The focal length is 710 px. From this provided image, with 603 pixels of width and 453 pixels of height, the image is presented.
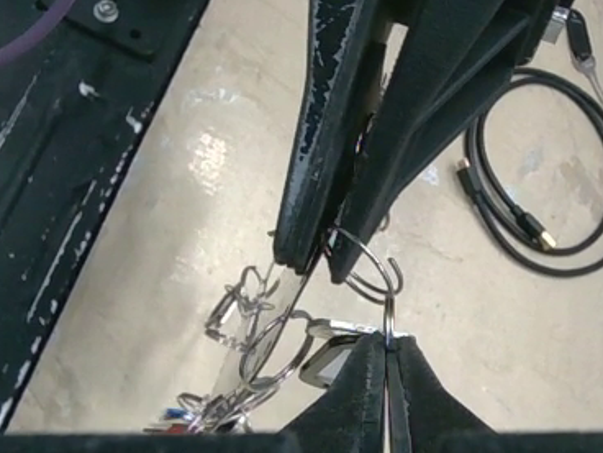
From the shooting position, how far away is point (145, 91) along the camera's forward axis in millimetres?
430

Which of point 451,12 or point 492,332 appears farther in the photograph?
point 492,332

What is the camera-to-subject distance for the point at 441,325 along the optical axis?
460 millimetres

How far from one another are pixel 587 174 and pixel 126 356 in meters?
0.36

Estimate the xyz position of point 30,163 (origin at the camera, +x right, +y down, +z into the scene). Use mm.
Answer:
(-142, -34, 397)

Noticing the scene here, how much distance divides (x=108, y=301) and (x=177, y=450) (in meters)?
0.37

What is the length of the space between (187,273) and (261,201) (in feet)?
0.21

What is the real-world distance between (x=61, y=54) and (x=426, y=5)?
1.067ft

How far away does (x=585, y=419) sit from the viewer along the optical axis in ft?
1.58

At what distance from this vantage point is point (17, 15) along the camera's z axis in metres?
0.41

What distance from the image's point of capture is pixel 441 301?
0.46m

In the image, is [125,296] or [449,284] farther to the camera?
[449,284]

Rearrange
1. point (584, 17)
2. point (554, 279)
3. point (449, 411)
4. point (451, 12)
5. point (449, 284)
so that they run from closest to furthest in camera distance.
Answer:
point (449, 411) < point (451, 12) < point (449, 284) < point (554, 279) < point (584, 17)

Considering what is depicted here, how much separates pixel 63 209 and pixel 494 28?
29.1 centimetres

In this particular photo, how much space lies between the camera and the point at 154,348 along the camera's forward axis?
39.8 centimetres

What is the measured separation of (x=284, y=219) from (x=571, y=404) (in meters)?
0.39

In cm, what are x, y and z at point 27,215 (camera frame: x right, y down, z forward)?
(-14.0, -0.6, 39.0)

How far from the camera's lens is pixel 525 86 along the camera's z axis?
0.54 meters

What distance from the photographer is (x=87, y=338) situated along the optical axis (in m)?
0.39

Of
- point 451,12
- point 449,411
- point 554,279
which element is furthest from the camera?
point 554,279

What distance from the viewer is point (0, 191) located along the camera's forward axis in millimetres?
388

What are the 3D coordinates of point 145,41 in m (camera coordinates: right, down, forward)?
(-0.091, -0.109, 0.431)

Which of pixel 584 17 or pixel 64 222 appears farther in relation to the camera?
pixel 584 17
